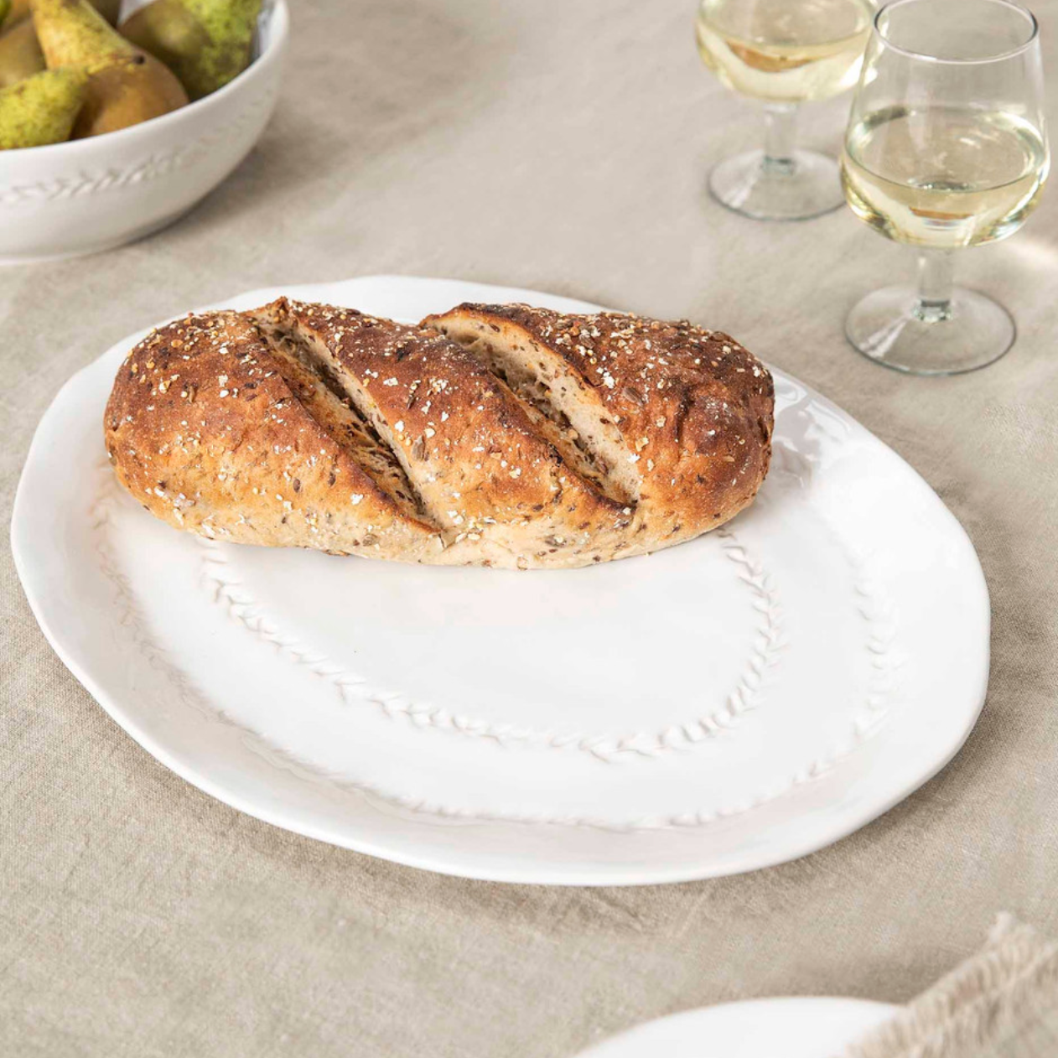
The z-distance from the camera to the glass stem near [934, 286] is 86.5cm.
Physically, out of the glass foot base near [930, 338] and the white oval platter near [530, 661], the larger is the white oval platter.
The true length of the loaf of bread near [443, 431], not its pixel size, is 25.5cm.
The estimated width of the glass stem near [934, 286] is 1.4cm.
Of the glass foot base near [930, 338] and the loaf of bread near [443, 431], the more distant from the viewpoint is the glass foot base.
